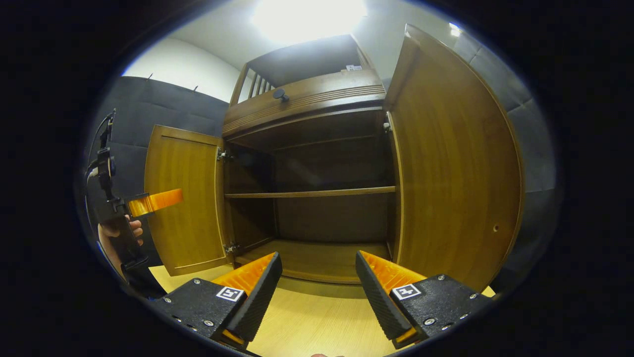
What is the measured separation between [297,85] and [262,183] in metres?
0.490

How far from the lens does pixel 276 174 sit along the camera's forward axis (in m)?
0.774

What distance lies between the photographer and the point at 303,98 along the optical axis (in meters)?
0.376

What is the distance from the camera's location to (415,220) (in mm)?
214

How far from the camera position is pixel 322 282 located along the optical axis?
347mm

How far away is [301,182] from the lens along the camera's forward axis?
731 millimetres

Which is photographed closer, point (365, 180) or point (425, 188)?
point (425, 188)

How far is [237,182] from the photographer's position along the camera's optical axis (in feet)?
1.776

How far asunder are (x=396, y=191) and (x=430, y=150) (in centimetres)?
17.1

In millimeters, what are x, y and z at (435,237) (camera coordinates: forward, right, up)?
(146, 145, -78)

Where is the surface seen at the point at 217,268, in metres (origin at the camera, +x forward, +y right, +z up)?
(0.482, -0.433, -0.418)

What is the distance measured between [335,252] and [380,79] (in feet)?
2.150

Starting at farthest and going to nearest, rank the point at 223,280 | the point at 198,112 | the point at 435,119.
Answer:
the point at 198,112, the point at 435,119, the point at 223,280

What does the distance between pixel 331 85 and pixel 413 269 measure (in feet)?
1.655

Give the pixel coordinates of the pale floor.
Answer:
(317, 322)

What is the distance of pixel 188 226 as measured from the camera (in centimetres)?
32.9

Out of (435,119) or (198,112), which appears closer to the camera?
(435,119)

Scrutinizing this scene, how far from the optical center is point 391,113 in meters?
0.282
